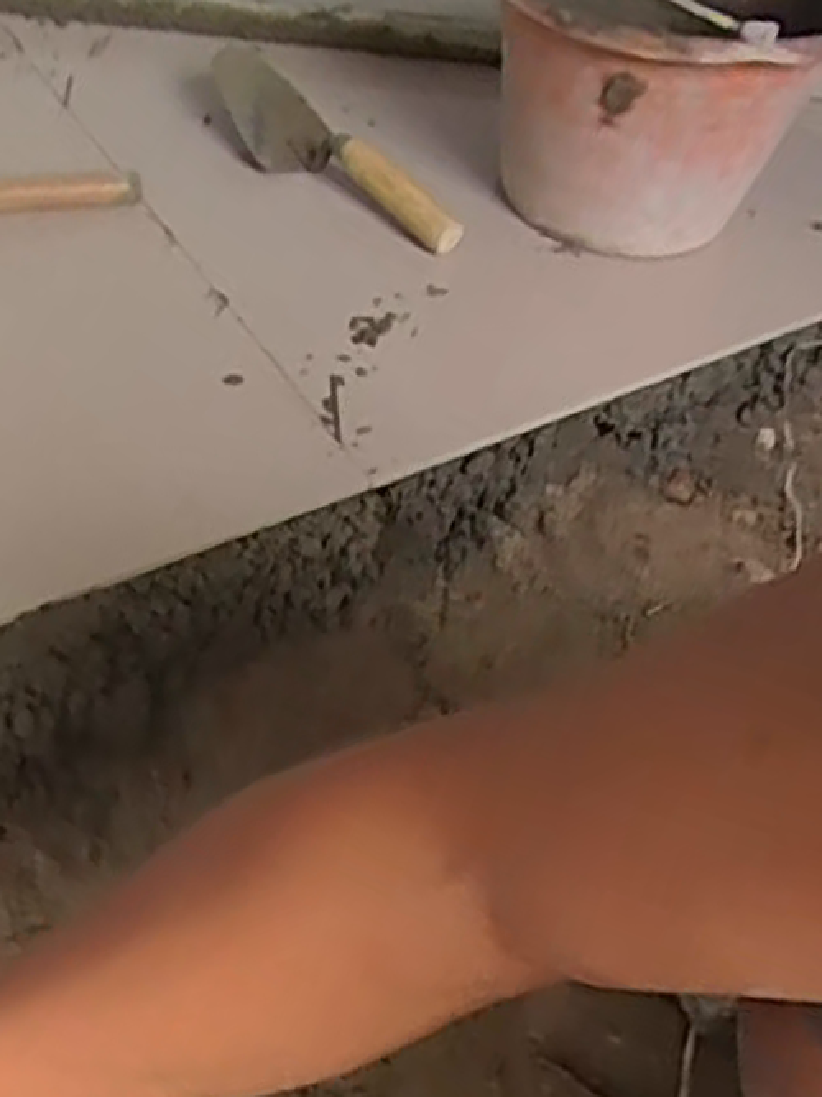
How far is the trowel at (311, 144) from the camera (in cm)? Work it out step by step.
Opposite edges: (210, 62), (445, 254)
Physical span ≈ 24.4 cm
Apparent span = √((445 - 210)² + (254 - 62)²) = 303 px
Focal length ≈ 1170 px
Distance = focal length · physical span / apparent span = 1170 · 24.4 / 303 = 94.2 cm
